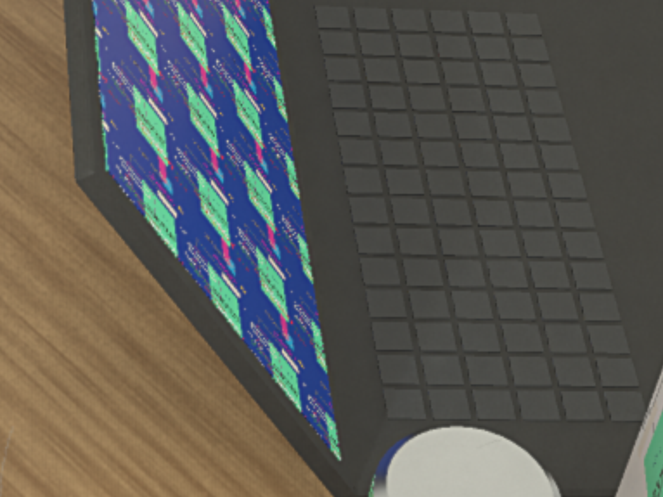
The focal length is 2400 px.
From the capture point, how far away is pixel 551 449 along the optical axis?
989 mm

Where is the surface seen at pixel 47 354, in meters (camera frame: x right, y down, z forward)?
(-0.118, 0.044, 1.000)

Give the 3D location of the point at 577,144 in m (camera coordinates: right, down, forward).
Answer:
(0.114, -0.048, 1.126)

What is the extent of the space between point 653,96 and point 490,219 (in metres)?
0.13

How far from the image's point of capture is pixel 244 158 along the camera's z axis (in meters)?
1.00

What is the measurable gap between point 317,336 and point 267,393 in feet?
0.30

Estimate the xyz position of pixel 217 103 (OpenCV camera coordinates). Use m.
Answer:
(-0.047, -0.060, 0.994)

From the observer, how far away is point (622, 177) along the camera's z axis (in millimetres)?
1114

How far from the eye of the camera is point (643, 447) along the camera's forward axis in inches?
36.50

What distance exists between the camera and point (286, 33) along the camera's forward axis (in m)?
1.15

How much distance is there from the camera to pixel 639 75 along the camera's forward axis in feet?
3.83

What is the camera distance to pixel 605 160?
112.1 centimetres

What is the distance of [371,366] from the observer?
1006 mm

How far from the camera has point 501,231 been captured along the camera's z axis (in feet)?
3.53
